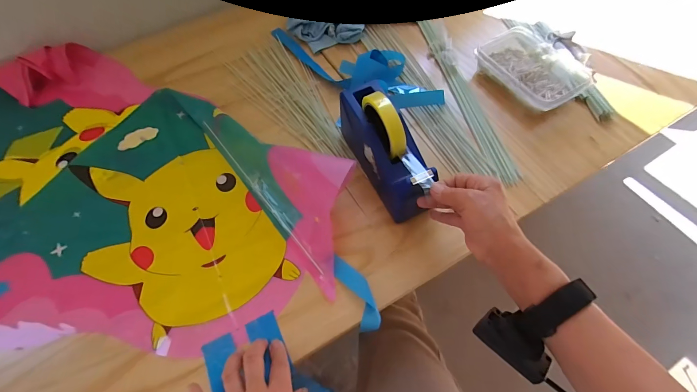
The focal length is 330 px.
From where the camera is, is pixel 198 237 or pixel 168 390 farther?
pixel 198 237

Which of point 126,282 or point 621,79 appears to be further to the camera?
point 621,79

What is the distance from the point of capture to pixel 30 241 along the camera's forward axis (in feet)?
1.66

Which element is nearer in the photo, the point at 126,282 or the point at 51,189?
the point at 126,282

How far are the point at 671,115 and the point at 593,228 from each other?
543mm

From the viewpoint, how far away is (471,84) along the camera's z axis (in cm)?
62.7

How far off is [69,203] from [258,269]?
0.35 metres

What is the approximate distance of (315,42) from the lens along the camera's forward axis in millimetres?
688

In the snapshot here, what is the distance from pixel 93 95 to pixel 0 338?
0.45m

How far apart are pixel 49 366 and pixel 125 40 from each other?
65.5 cm

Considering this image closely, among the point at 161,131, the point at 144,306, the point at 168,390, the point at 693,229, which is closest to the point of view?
the point at 168,390

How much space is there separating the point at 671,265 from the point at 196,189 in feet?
4.04

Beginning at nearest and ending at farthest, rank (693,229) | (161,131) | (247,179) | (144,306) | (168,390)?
(168,390), (144,306), (247,179), (161,131), (693,229)

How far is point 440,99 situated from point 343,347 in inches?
25.61

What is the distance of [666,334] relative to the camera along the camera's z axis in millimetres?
855

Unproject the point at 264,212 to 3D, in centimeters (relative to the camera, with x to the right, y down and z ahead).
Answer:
(-13.3, 2.6, 51.3)

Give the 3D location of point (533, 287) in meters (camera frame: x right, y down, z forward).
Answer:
(0.173, 0.085, 0.305)

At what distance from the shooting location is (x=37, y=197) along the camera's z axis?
1.786ft

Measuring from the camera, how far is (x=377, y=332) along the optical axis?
20.96 inches

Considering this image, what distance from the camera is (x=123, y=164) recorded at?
566 mm

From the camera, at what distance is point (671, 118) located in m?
0.55

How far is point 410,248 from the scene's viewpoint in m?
0.48

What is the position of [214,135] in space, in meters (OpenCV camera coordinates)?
(-0.237, -0.108, 0.576)
